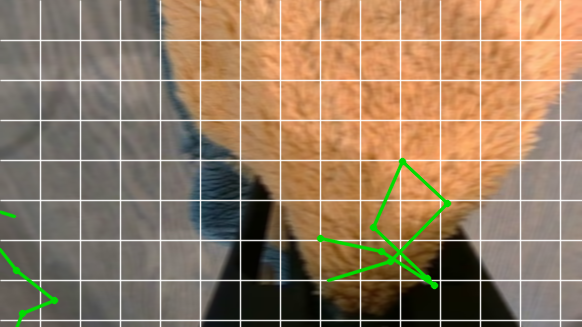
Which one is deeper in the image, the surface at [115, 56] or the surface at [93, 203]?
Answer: the surface at [93, 203]
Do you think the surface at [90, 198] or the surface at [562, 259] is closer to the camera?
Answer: the surface at [90, 198]
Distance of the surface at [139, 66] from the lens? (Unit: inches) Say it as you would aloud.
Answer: nine inches
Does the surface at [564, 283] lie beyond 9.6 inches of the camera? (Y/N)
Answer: Y
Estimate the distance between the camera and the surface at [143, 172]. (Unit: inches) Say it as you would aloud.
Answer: eleven inches
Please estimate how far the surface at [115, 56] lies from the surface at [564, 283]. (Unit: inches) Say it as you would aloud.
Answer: sixteen inches
